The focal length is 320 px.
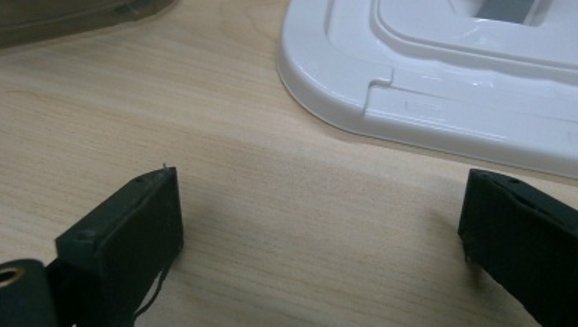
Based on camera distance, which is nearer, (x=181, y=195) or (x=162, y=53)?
(x=181, y=195)

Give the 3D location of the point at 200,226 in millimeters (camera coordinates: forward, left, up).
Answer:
(101, 28, -20)

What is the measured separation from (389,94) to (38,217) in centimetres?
12.3

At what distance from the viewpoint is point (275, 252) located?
0.316 ft

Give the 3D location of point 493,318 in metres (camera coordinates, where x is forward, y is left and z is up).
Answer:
(0.087, -0.056, -0.043)

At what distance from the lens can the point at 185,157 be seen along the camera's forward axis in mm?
112

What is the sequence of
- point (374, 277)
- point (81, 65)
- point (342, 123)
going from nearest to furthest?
point (374, 277)
point (342, 123)
point (81, 65)

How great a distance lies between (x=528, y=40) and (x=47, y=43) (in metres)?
0.201

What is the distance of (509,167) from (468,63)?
42 mm

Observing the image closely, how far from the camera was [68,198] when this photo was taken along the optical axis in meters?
0.106

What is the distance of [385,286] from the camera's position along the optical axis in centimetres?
9.1

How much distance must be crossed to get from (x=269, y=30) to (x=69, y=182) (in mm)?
100

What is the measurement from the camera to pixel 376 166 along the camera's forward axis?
0.110m

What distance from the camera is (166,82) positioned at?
129 millimetres

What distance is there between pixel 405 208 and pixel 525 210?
0.040 meters

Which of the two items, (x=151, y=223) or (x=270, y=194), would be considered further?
(x=270, y=194)

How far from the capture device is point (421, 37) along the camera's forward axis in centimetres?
12.3

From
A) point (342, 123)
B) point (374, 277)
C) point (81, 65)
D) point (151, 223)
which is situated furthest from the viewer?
point (81, 65)

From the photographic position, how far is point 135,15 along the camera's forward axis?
14.6cm

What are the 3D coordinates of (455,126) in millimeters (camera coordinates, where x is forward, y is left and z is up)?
(105, -55, 12)

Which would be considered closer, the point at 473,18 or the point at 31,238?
the point at 31,238

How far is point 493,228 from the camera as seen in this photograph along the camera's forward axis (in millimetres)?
74

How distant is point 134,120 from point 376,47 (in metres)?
0.098
